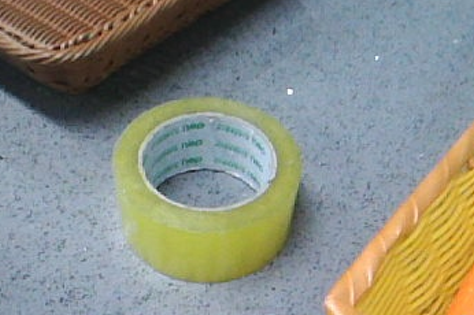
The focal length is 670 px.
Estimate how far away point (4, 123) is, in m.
0.478
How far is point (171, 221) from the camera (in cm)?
36.5
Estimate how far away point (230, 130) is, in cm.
42.7
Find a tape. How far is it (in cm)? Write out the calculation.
Position in the image: (192, 244)
Endpoints: (117, 189), (296, 189)
Span in pixels = 296 - 117 = 179 px
Physical span ≈ 10.2 cm
Distance from the camera = focal length × physical span / span in pixels = 670 × 10.2 / 179 = 38.2 cm
